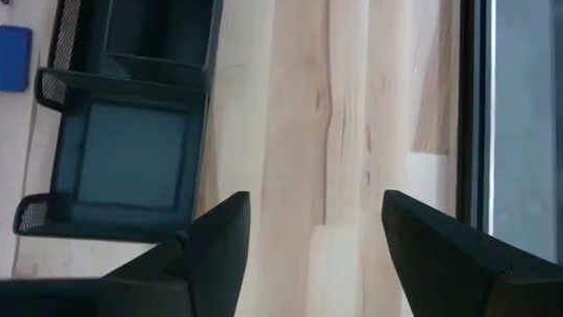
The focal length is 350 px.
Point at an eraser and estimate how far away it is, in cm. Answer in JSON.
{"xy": [13, 36], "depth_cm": 24.8}
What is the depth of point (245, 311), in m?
0.28
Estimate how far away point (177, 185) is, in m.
0.27
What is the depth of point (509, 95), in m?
1.43
